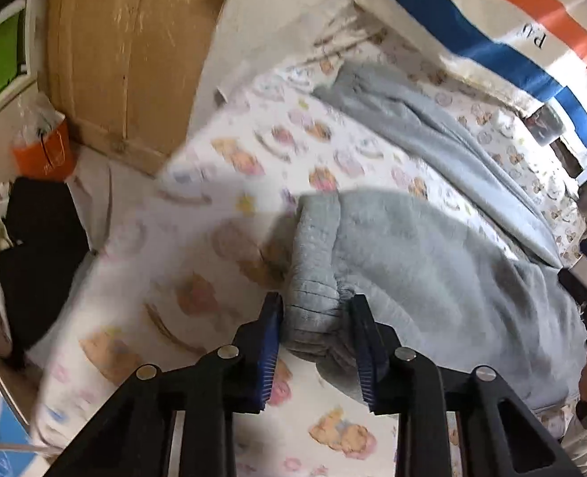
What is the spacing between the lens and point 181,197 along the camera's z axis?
16.1cm

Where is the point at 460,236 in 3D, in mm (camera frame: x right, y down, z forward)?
(154, -1, 220)

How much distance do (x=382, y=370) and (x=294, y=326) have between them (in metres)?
0.05

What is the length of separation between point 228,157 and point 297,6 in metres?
0.35

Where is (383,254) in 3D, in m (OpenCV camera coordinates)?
(0.059, 0.011, 0.174)

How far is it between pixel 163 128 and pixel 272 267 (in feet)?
2.89

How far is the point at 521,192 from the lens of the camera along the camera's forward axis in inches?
18.79

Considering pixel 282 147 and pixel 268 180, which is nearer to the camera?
pixel 268 180

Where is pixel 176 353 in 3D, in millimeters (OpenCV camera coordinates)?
(-56, 54, 113)

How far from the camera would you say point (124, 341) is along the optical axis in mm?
105

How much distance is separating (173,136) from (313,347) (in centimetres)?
92.6

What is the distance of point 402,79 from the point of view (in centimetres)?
39.9

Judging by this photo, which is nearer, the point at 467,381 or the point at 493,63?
the point at 467,381

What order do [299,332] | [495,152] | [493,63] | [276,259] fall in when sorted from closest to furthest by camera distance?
[299,332], [276,259], [493,63], [495,152]

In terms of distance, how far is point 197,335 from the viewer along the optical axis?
0.401 ft

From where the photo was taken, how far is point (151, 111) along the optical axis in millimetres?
761

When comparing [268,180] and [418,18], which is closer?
[268,180]

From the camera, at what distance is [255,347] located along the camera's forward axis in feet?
0.27

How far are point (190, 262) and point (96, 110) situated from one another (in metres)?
1.06

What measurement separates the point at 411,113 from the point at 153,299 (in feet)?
1.39

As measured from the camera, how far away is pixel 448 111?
0.42 meters

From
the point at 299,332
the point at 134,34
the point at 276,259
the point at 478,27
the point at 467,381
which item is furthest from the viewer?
the point at 134,34

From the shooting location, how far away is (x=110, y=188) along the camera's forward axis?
942mm
